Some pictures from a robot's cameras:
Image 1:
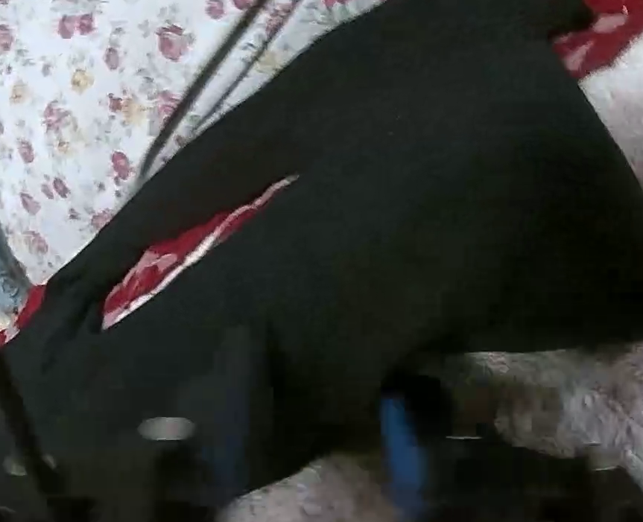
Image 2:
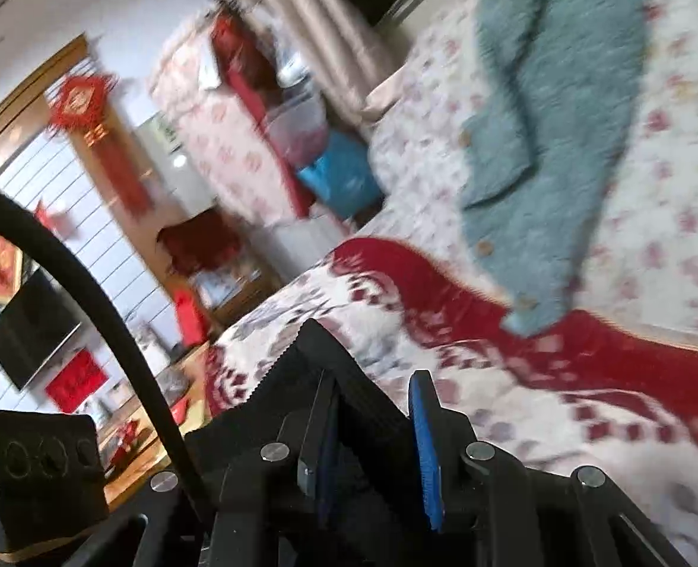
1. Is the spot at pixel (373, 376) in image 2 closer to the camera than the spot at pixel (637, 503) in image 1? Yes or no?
No.
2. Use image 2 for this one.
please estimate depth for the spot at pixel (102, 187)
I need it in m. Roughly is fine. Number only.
1.67
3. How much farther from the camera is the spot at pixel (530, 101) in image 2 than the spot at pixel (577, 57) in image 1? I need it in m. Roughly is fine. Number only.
0.25
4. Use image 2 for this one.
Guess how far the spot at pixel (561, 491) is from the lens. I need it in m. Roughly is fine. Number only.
0.06
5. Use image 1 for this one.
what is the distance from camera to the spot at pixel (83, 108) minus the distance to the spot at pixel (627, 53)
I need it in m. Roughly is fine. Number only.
0.20
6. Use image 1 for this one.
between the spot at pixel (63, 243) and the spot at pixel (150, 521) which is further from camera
spot at pixel (63, 243)
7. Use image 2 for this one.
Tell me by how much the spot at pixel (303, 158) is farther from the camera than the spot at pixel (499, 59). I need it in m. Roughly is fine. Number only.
0.63
